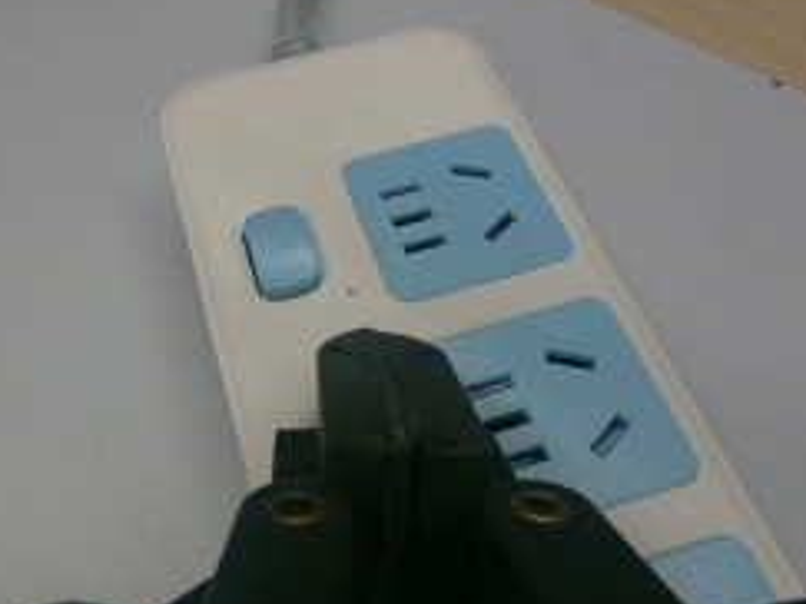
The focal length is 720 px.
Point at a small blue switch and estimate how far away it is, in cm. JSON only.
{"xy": [280, 247], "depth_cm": 12.8}
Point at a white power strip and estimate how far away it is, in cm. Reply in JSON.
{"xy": [383, 214], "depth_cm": 13.2}
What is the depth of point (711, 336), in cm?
15.0
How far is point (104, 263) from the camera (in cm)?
16.8
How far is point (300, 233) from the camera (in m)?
0.13
